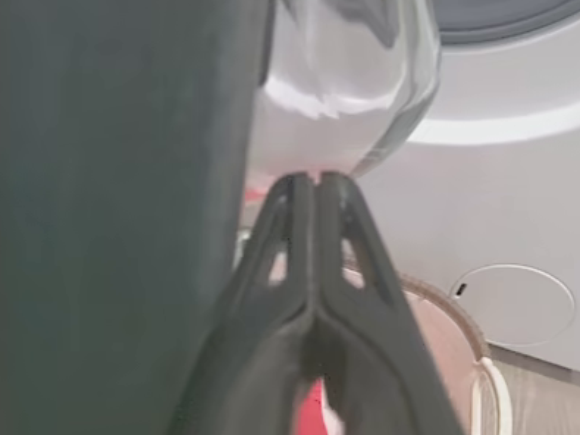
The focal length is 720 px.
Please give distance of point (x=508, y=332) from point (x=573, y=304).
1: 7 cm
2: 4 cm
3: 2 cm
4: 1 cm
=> 1
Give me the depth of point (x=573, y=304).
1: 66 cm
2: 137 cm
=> 1
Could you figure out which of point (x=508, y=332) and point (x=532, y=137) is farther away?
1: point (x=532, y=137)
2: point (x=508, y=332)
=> 2
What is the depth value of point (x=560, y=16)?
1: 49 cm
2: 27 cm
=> 1
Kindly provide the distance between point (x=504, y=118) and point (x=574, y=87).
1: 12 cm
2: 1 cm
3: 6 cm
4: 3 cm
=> 3
